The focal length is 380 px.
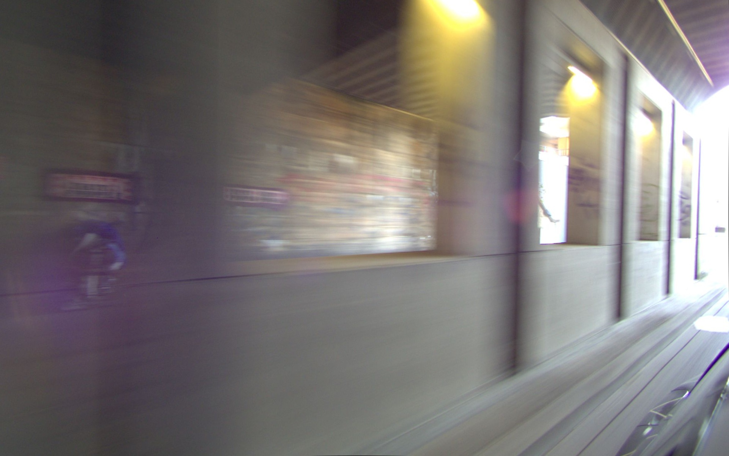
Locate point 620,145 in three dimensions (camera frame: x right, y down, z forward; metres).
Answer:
(4.06, -1.17, 5.87)

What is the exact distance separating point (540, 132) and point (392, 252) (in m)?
1.97

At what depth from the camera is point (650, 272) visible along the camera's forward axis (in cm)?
629

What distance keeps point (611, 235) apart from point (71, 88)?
684 cm

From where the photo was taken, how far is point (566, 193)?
540 cm

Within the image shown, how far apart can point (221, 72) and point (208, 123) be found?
0.71 feet

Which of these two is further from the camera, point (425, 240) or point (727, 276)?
point (727, 276)

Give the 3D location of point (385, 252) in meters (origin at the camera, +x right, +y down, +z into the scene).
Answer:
(0.21, 0.22, 2.99)

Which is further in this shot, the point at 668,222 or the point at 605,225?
the point at 668,222

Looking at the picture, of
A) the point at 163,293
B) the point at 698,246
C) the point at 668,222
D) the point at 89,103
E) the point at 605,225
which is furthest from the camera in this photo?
the point at 698,246

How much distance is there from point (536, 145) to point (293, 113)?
9.02 ft

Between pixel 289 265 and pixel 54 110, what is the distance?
790 centimetres

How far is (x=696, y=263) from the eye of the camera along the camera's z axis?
963 centimetres

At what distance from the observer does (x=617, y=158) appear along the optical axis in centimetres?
554

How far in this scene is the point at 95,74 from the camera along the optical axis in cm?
145

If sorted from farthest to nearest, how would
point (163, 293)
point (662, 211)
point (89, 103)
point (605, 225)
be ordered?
1. point (662, 211)
2. point (163, 293)
3. point (605, 225)
4. point (89, 103)

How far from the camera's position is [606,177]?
503cm

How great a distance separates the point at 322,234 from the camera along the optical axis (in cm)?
977

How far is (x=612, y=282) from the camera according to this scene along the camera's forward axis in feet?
16.7

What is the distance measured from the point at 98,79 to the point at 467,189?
2443 mm

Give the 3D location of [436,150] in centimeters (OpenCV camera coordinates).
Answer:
(66, -61, 323)

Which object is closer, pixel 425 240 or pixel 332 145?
pixel 425 240

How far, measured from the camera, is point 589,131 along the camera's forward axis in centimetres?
515
